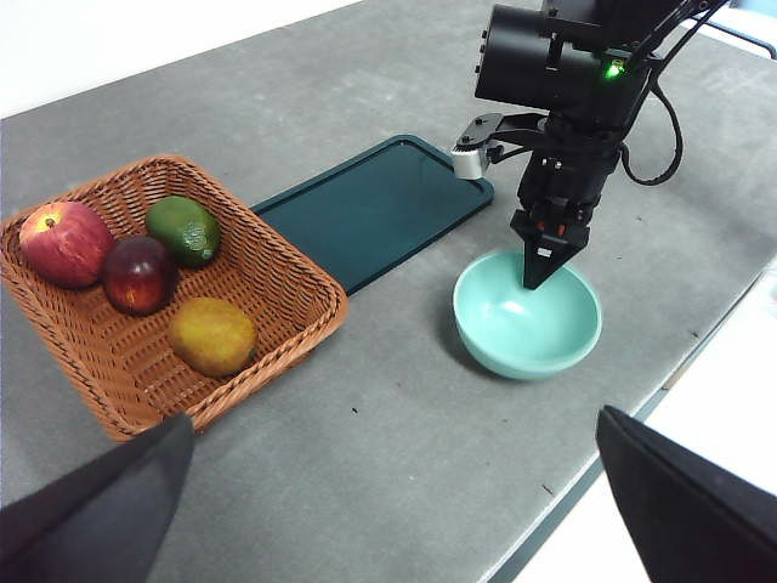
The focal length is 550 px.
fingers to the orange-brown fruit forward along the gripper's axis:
282 millimetres
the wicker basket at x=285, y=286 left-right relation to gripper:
Left
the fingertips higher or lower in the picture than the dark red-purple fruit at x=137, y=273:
Lower
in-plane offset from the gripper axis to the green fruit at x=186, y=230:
Left by 191 millimetres / down by 51 millimetres
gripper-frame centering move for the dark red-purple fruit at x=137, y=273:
Left by 216 millimetres / down by 75 millimetres
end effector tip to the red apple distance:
446 millimetres
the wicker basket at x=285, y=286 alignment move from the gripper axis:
Left by 100 millimetres / down by 93 millimetres
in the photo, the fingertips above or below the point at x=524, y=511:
Above
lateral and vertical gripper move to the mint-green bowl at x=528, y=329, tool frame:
Right by 117 millimetres / down by 136 millimetres
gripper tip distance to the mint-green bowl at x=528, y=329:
394 millimetres
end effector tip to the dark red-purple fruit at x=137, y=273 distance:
401 millimetres
